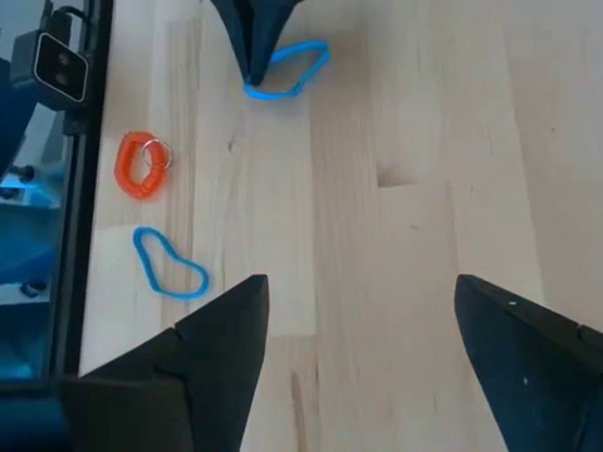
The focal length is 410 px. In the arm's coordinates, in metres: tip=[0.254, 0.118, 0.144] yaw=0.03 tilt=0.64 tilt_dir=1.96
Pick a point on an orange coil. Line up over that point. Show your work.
Orange coil: at (138, 139)
Where the gripper would land: (409, 309)
Gap right in the image ≈ -0.209 m
Gap up in the image ≈ 0.134 m
Image right, in the arm's axes = (cos(yaw), sin(yaw)) = (cos(0.03), sin(0.03)) = (1.000, 0.030)
Image up, in the arm's axes = (-sin(yaw), cos(yaw)) = (-0.030, 1.000)
Move = gap right * image right + gap up * image up = -0.209 * (1.000, 0.030) + 0.134 * (-0.030, 1.000) = (-0.213, 0.128) m
Goal = tip + move = (0.254, 0.118) + (-0.213, 0.128) = (0.041, 0.246) m
Distance to move = sqrt((-0.213)^2 + 0.128^2) = 0.249 m
Lined up before the move (within 0.02 m)? 0.249 >= 0.02, so no
